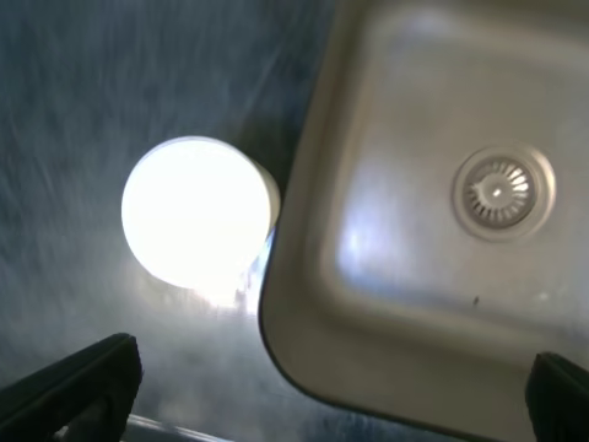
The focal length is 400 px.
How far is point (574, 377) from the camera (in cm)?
7.9
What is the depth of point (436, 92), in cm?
28.4
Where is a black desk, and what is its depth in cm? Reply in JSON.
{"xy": [16, 100], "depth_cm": 28.6}
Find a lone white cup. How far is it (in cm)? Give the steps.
Position in the image: (198, 211)
Opposite edges: (128, 178), (263, 246)
Size in pixels = √((263 − 128)² + (246 − 178)²) = 151 px
Actual size ≈ 7.6 cm
Depth = focal length × actual size ÷ size in pixels = 400 × 7.6 ÷ 151 = 20.1 cm
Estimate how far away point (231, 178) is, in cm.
20.4
